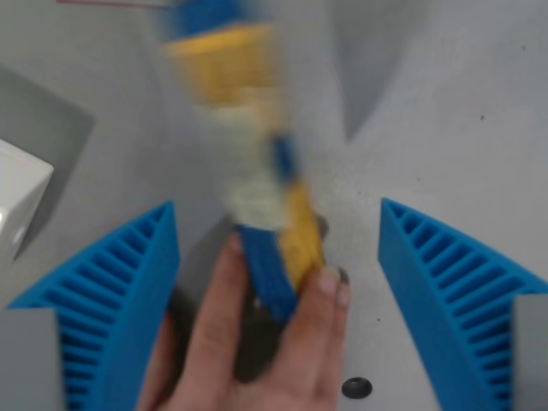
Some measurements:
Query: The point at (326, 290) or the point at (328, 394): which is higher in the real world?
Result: the point at (328, 394)
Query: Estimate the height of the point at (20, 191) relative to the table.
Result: 2.9 centimetres
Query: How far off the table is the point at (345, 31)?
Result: 0.0 centimetres
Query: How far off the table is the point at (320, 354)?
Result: 6.3 centimetres
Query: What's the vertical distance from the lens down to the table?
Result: 22.5 centimetres
